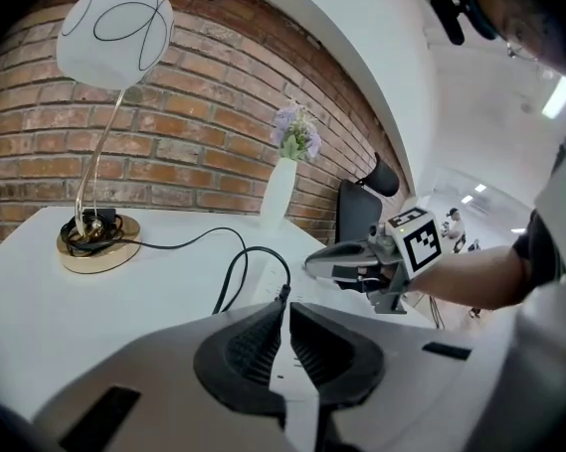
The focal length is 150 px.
Input: Depth-wise, which is further back, the point at (361, 285) or the point at (330, 203)?
Output: The point at (330, 203)
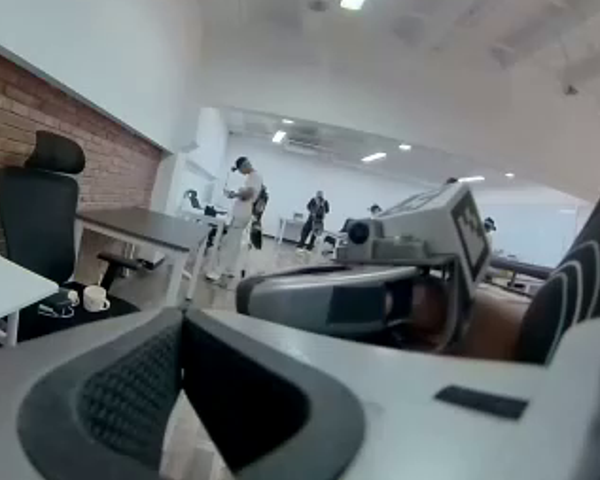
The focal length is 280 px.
Input: Depth-wise, which is further back, the point at (315, 67) or the point at (307, 174)?
Output: The point at (307, 174)
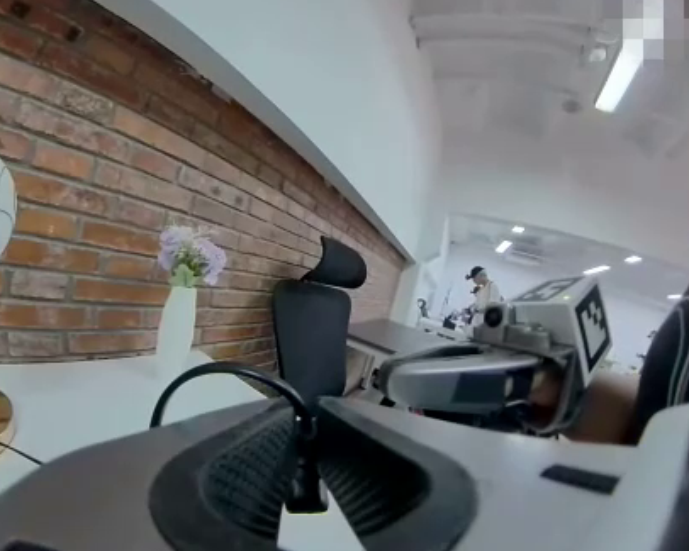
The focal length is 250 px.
Input: Depth-wise, which is further back, the point at (394, 182) or the point at (182, 97)?
Output: The point at (394, 182)
